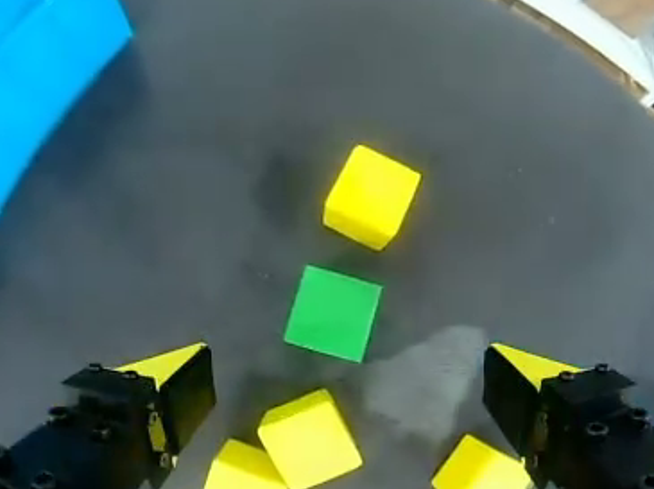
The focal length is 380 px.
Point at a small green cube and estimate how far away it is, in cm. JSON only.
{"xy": [334, 310], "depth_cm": 13.4}
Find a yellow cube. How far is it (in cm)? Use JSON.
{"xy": [305, 436], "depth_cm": 11.8}
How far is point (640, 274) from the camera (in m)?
0.184
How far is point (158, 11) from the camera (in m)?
0.198
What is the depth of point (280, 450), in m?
0.115
